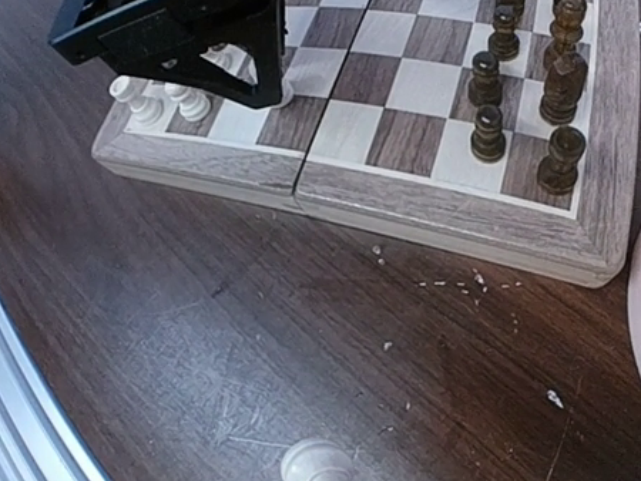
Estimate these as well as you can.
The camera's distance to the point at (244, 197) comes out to 24.2 centimeters.
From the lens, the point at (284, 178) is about 21.8 centimeters away.
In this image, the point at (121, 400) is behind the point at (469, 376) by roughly 4.5 centimeters.
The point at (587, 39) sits 19.8 centimeters from the camera.
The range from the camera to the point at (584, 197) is 17.6 centimeters.
